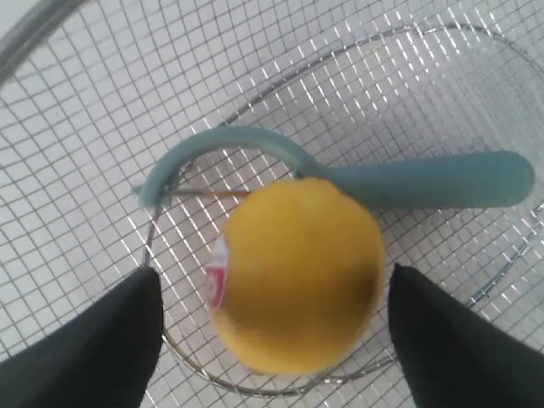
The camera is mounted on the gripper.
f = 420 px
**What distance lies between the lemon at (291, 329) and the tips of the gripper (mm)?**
about 12 millimetres

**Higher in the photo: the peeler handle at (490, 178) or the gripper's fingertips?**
the peeler handle at (490, 178)

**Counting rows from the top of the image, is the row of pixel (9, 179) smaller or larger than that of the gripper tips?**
smaller

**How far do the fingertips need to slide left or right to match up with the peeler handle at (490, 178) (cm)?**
right: 9.0 centimetres

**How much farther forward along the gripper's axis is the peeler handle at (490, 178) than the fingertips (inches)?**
about 2.6 inches

